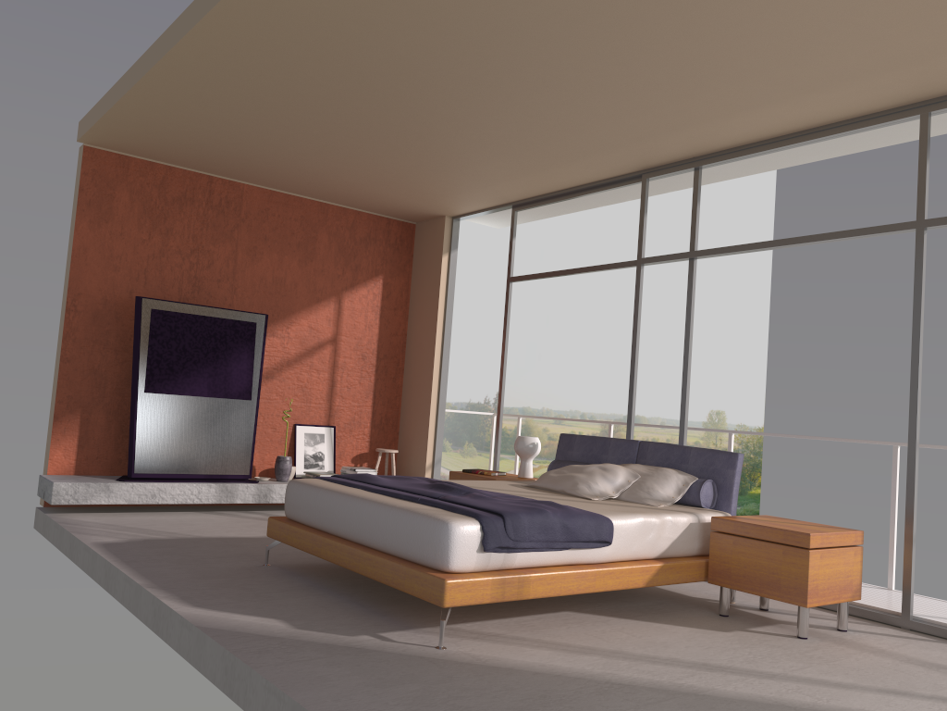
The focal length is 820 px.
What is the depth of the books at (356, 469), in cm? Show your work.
Edge pixels: (340, 469), (376, 470)
Real size ≈ 36.4 cm
Size in the image = sqrt((376 - 340)^2 + (470 - 469)^2) = 36 px
Distance = focal length * real size / size in the image = 820 * 36.4 / 36 = 829.1 cm
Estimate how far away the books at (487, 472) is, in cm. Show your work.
Edge pixels: (462, 469), (506, 475)
Real size ≈ 37.1 cm
Size in the image = sqrt((506 - 462)^2 + (475 - 469)^2) = 44 px
Distance = focal length * real size / size in the image = 820 * 37.1 / 44 = 691.4 cm
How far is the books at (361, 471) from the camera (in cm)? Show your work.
Edge pixels: (340, 470), (377, 471)
Real size ≈ 36.9 cm
Size in the image = sqrt((377 - 340)^2 + (471 - 470)^2) = 37 px
Distance = focal length * real size / size in the image = 820 * 36.9 / 37 = 817.8 cm
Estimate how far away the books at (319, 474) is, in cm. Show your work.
Edge pixels: (303, 473), (333, 475)
Real size ≈ 30.3 cm
Size in the image = sqrt((333 - 303)^2 + (475 - 473)^2) = 30 px
Distance = focal length * real size / size in the image = 820 * 30.3 / 30 = 828.2 cm
